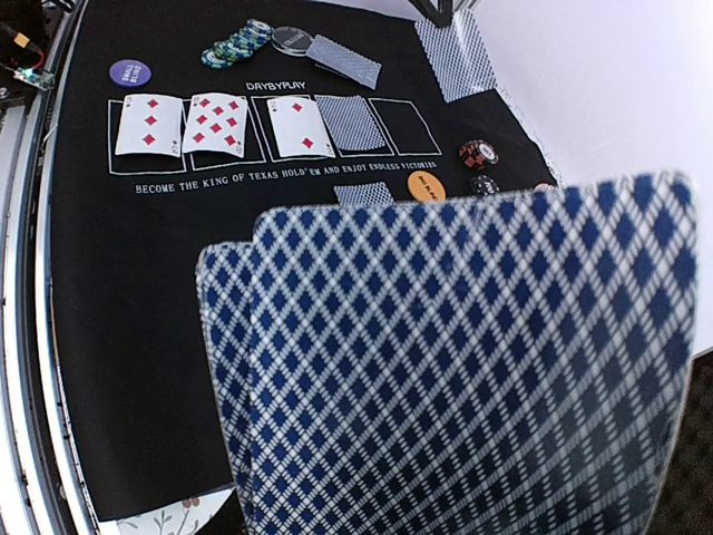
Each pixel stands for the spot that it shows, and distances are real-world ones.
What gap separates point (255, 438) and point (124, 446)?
0.689 feet

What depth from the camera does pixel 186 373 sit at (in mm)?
238

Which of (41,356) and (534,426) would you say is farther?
(41,356)

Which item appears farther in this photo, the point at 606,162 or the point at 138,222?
the point at 606,162

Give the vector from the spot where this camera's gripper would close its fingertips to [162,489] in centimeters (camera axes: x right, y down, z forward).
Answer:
(-12.7, 9.0, 9.7)

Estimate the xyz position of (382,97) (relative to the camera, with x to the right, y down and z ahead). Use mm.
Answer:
(31, -220, 465)

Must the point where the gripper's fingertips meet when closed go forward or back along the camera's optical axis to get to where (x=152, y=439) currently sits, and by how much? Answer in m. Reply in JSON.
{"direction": "forward", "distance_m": 0.110}

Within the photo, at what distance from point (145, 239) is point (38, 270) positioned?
9.2cm

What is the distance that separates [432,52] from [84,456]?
404mm

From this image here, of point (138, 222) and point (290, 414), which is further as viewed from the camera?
point (138, 222)

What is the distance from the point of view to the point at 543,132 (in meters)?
0.611

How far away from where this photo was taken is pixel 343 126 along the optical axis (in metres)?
0.407

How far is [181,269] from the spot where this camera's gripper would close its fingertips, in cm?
22.6

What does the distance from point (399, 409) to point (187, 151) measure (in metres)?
0.330

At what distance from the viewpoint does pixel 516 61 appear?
0.621 meters

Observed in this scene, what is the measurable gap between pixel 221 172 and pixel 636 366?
33.7 centimetres

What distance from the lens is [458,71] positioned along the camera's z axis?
0.278 m

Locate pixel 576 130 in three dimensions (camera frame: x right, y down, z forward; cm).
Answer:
(37.5, -23.2, 55.2)

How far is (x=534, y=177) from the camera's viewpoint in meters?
0.539

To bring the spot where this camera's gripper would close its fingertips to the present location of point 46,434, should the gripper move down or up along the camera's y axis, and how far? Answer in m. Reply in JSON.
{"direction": "down", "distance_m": 0.061}

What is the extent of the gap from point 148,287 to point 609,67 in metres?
0.694

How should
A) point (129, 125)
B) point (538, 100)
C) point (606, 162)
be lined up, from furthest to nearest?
point (538, 100) → point (606, 162) → point (129, 125)

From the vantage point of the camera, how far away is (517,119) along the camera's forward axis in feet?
2.007

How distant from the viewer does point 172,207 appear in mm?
284

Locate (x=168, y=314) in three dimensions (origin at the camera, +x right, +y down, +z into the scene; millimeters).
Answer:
(-136, 35, 248)

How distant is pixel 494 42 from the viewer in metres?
0.652

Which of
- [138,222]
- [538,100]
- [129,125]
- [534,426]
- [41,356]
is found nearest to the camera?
[534,426]
